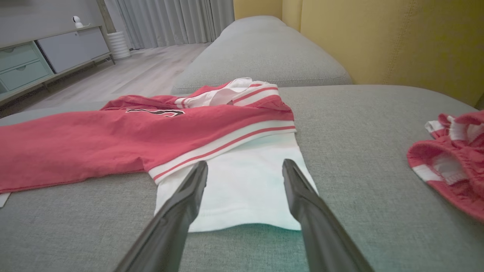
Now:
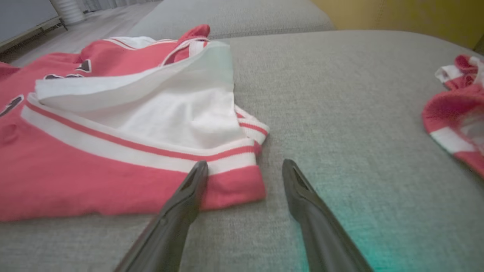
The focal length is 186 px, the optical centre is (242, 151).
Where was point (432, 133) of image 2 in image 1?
[413, 168]
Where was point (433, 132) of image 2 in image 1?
[414, 167]
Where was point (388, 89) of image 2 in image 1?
[386, 136]
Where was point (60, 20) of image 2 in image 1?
[110, 55]
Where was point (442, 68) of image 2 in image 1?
[429, 122]
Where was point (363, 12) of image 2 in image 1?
[375, 68]
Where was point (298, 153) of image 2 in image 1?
[321, 175]
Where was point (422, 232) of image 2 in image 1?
[399, 226]
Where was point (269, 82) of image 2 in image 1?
[299, 127]
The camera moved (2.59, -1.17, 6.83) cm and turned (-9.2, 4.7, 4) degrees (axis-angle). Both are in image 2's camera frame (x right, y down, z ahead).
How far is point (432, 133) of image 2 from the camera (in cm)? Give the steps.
Same point in image 1: (413, 168)
Lens distortion: too large to triangulate
Depth by eye: about 11.1 cm
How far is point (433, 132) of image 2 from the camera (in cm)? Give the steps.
Same point in image 1: (414, 167)
Lens distortion: too large to triangulate
Depth by eye: about 11.1 cm
